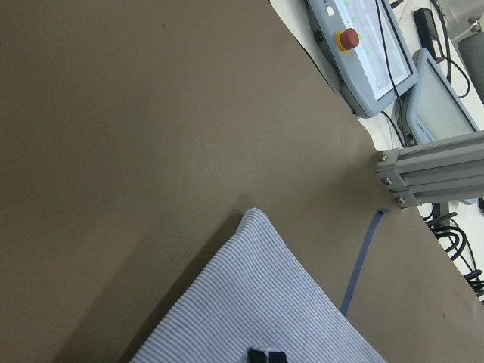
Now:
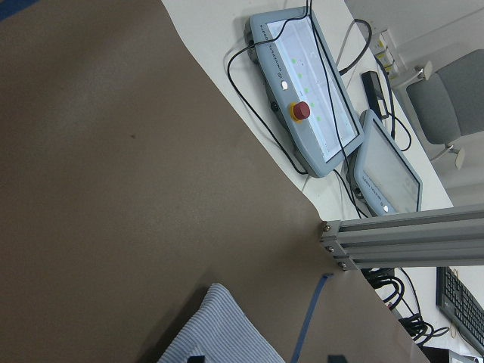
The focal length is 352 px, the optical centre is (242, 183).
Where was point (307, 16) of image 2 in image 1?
out of view
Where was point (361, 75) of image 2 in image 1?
[413, 13]
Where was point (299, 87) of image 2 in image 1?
[346, 15]
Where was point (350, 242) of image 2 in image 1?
[412, 170]
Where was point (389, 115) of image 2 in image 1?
[445, 58]
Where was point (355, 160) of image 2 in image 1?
[407, 103]
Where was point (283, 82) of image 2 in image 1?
[329, 8]
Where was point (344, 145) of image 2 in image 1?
[396, 84]
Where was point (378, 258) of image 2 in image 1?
[445, 188]
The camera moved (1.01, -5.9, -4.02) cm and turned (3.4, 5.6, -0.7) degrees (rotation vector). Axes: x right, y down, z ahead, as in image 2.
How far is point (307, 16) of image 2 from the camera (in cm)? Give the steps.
In image 1: out of view, so can't triangulate
Depth: about 68.2 cm
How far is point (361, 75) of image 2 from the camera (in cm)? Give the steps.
In image 1: (413, 13)
Lens distortion: small
With the camera's turn undone = (413, 13) rotated by (-3.4, -5.6, 0.7) degrees = (370, 46)
Shift in y = 46 - 75 = -29 px
Pixels from centre = 46 - 183 = -137 px
Depth = (focal length * move down - pixels from centre * move ahead) / shift = (352 * (-5.9) - (-137) * (-4.02)) / (-29) = (-2076.8 - 550.74) / (-29) = -2627.54 / (-29) = 90.6 cm
